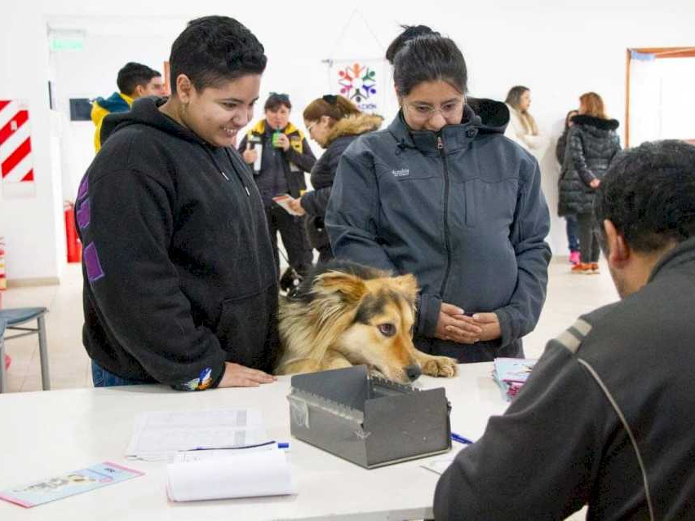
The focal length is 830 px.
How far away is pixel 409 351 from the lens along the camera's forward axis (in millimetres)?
2355

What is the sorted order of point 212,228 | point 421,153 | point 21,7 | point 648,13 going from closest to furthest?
1. point 212,228
2. point 421,153
3. point 21,7
4. point 648,13

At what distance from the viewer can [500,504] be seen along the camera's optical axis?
1222mm

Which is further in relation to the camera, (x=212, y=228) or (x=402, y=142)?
(x=402, y=142)

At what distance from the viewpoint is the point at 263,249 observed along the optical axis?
228 cm

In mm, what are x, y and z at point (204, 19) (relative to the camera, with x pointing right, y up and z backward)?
(-355, 600, -2071)

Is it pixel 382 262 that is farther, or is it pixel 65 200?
pixel 65 200

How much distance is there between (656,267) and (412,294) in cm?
120

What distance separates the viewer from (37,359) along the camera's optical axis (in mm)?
5690

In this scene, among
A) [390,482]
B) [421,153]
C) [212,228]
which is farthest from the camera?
[421,153]

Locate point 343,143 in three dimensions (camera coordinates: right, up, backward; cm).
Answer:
(-2, 64, -457)

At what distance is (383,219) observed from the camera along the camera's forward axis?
2465 millimetres

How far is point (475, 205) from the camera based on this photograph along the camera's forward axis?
241 cm

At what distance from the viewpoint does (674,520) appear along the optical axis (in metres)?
1.14

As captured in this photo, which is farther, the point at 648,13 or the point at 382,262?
the point at 648,13

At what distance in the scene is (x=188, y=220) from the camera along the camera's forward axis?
2.06 m

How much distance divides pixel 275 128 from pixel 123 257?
5185 mm

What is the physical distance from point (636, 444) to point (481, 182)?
139cm

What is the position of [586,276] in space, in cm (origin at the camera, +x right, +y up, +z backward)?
(247, -17, -861)

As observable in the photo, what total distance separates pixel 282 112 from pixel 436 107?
4744 mm

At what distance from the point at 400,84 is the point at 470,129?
0.25 m

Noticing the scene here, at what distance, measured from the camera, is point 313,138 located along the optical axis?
526 centimetres

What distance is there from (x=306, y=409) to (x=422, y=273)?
0.76 meters
